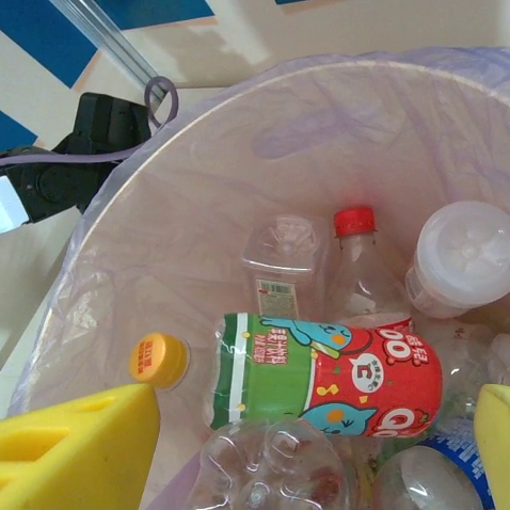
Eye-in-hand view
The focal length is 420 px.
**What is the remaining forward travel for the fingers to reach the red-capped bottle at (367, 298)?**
The red-capped bottle at (367, 298): 18.3 cm.

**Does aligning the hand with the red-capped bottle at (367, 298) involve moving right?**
yep

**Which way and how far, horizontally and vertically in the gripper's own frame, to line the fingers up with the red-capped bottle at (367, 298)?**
Shift 3.6 cm right and 8.8 cm down.

